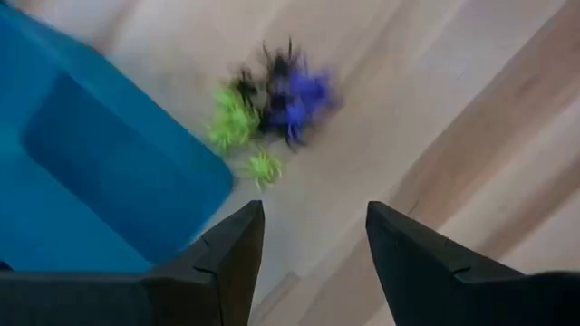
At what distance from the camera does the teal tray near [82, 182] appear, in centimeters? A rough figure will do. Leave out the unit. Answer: 24
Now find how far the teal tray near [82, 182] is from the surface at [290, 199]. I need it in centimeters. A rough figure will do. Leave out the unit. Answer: 17
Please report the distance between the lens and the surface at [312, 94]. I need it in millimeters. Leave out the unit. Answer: 192
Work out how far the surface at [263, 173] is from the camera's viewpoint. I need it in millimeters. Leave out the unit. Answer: 209
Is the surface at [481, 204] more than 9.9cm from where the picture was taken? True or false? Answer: True
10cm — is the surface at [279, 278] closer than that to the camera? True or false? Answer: False
